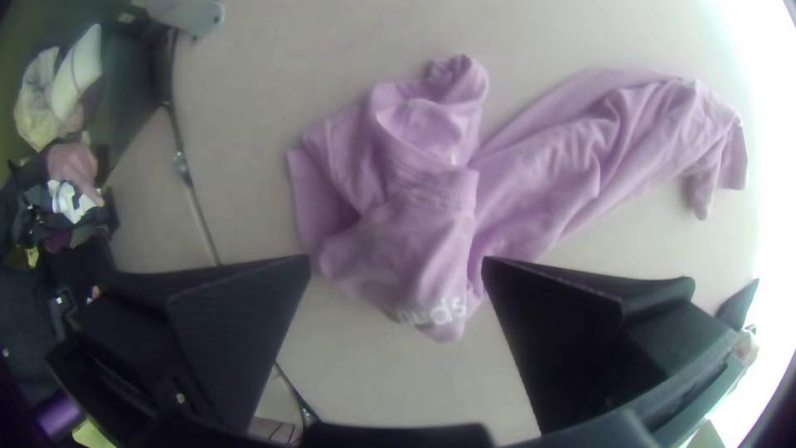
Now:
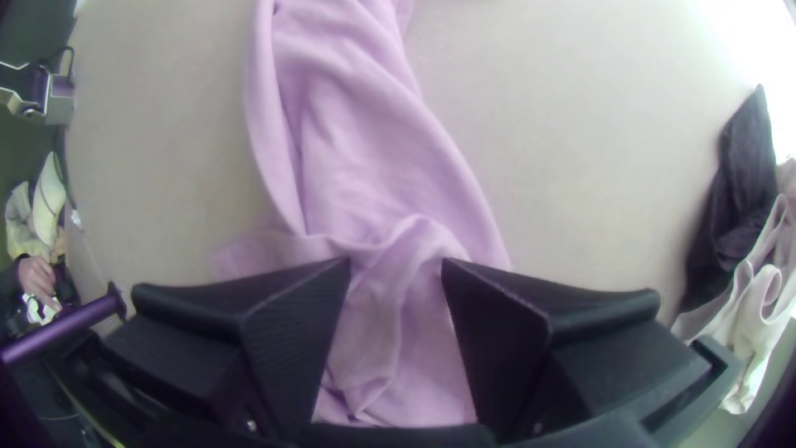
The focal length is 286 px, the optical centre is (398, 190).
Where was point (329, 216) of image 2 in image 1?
hidden
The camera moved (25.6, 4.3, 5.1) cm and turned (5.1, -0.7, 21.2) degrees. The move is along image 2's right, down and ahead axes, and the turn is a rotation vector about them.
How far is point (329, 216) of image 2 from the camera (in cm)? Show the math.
Same point in image 1: hidden, so can't triangulate
Depth by eye ≈ 11.2 cm
